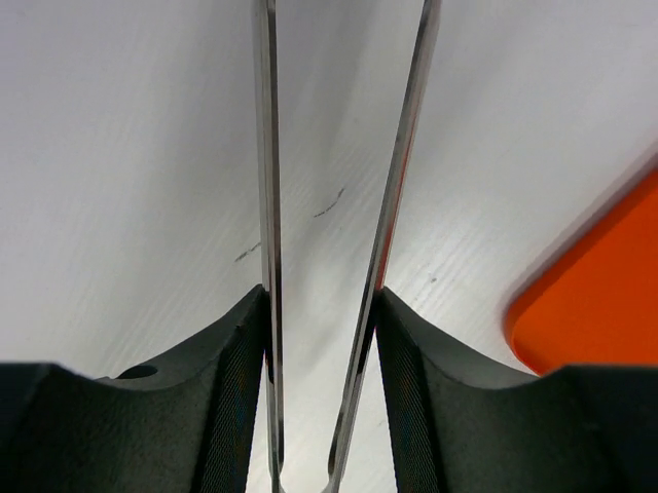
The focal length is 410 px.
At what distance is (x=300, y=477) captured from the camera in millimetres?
246

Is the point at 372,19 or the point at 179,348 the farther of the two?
the point at 372,19

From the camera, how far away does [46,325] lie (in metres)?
0.203

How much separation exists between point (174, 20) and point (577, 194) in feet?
0.612

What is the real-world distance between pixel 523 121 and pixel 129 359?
0.224 meters

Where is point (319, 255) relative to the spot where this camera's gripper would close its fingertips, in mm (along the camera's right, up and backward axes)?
(-2, 15, -42)

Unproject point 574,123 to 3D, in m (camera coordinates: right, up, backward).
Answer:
(0.105, 0.054, -0.171)

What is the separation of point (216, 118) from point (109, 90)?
4.4 centimetres

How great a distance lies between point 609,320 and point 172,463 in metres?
0.222

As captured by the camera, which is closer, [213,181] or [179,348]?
[179,348]

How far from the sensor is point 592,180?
0.592 ft

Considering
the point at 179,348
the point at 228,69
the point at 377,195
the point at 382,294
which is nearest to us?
the point at 179,348

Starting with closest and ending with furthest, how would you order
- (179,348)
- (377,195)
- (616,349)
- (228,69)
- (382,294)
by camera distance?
(179,348) < (382,294) < (228,69) < (377,195) < (616,349)

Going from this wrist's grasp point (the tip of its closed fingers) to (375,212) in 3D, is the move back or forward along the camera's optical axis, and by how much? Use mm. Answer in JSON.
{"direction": "forward", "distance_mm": 35}

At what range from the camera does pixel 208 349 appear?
0.089 m

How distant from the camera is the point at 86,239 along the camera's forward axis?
18.7 centimetres

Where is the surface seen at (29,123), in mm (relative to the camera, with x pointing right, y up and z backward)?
(-126, 52, -167)

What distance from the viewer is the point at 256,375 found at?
125 millimetres

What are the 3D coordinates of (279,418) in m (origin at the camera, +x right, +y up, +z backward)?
(-0.029, -0.095, -0.225)

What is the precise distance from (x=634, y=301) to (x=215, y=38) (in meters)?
0.232

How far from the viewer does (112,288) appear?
0.644ft

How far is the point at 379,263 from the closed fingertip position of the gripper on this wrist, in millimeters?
53

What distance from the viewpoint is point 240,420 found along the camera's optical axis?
0.102 meters

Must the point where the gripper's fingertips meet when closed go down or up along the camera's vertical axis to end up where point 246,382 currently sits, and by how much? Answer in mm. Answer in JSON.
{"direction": "down", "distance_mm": 18}

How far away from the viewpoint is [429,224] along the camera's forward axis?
18.7 cm

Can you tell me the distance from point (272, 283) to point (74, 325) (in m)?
0.105

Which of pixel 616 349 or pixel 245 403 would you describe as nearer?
pixel 245 403
